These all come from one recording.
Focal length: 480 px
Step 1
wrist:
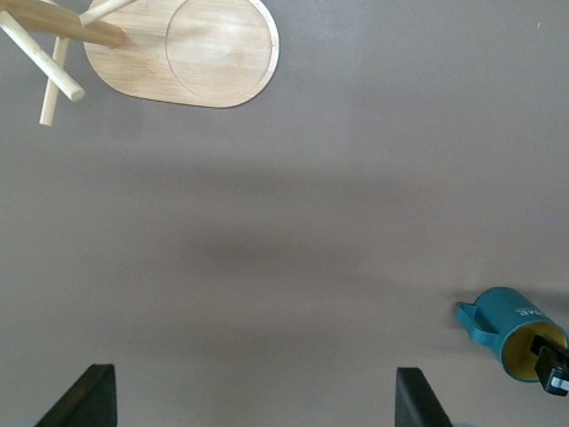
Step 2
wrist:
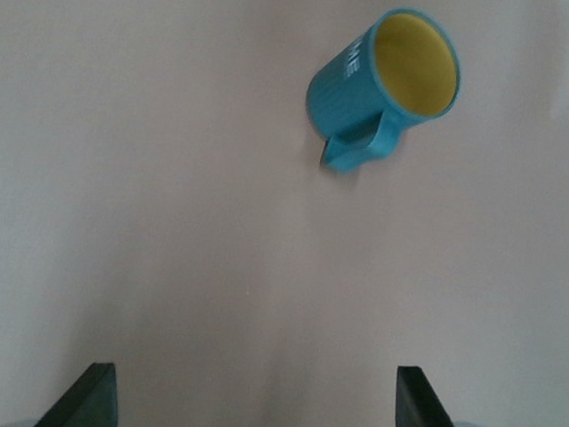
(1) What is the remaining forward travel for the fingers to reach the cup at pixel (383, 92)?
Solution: 15.8 centimetres
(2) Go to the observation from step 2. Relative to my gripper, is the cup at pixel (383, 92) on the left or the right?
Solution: right
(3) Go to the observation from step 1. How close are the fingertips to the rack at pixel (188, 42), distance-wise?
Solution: 44.8 centimetres
